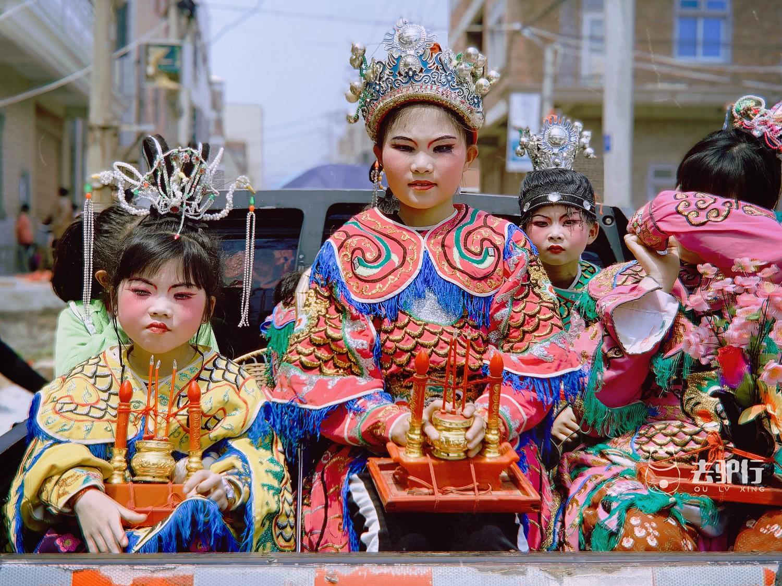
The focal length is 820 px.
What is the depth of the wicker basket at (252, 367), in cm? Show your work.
Endpoints: (261, 348), (261, 385)
True size ≈ 14.2 cm
Apparent size = 385 - 348 = 37 px
Depth = focal length · true size / apparent size = 820 · 14.2 / 37 = 314.7 cm
